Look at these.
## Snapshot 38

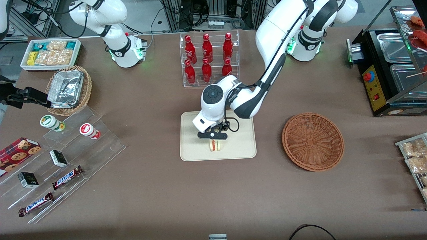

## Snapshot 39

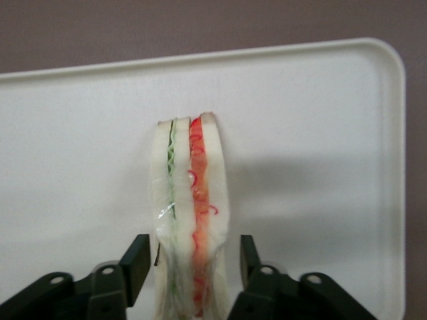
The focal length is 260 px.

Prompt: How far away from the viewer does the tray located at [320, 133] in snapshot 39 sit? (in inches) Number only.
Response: 8.6

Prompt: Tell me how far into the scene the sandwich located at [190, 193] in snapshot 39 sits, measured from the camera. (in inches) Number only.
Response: 6.2

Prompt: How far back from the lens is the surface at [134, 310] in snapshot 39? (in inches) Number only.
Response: 9.2

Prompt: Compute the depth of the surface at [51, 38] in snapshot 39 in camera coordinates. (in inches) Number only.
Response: 8.0

